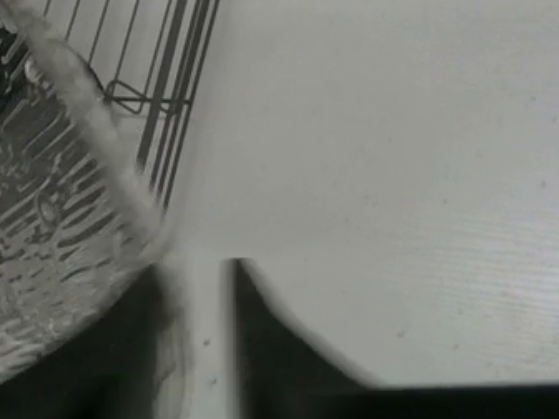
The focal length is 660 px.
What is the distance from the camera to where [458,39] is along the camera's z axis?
466 millimetres

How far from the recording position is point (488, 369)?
0.282 feet

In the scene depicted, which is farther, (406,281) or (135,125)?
(135,125)

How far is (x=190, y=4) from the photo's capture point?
0.535 meters

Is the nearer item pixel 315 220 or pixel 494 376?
pixel 494 376

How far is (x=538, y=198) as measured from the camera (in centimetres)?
42.1

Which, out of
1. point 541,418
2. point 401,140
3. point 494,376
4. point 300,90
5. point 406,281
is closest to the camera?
point 541,418

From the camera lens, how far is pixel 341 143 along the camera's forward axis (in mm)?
465

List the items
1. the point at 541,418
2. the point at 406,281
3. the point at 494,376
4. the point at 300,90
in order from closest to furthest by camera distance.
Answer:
the point at 541,418
the point at 494,376
the point at 406,281
the point at 300,90

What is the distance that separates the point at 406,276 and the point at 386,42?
171 millimetres

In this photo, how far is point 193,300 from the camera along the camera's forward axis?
1.503ft

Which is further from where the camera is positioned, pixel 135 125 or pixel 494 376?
pixel 135 125

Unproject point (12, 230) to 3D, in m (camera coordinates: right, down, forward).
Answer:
(-0.084, 0.007, 0.201)

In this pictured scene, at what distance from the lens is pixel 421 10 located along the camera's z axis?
480mm

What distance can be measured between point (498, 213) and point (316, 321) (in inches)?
5.22

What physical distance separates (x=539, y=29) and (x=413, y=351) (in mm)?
418

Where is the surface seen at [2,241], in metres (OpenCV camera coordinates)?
(-0.089, 0.011, 0.205)

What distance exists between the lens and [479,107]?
0.447m

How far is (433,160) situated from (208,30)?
20.8 cm

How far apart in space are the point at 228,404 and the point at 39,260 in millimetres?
266

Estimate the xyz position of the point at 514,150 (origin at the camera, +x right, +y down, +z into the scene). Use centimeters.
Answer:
(15.0, -3.8, 43.3)

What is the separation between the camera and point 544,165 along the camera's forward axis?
16.77 inches

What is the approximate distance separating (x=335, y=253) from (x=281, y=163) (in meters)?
0.077
